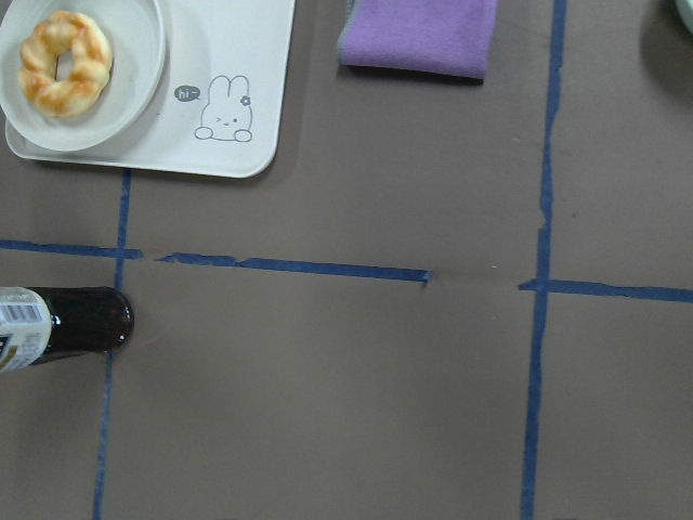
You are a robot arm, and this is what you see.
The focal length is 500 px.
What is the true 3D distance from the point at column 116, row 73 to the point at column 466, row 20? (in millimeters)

That's roughly 343mm.

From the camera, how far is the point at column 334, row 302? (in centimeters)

It's roughly 44.7cm from the lens.

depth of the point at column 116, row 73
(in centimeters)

The depth is 50.3cm.

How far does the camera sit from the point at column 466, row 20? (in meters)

About 0.413m.

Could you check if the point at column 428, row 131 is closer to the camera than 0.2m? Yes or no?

No.

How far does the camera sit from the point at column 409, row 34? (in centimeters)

Estimated at 42.3cm.

